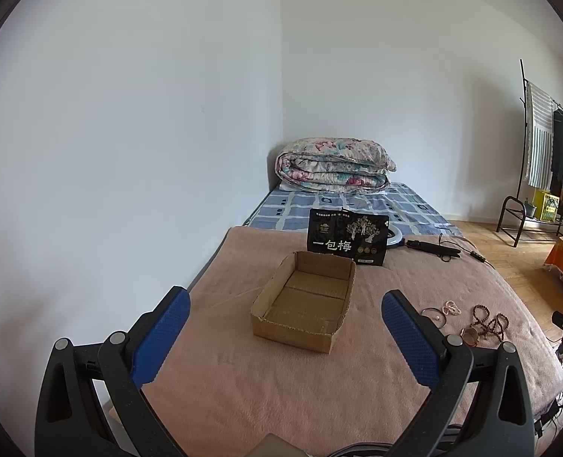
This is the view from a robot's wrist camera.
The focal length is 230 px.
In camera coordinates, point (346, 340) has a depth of 40 cm.
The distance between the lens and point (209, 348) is 39 cm.
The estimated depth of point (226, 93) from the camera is 69 cm.
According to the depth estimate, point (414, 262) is 64 cm from the camera.
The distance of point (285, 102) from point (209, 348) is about 176 cm.
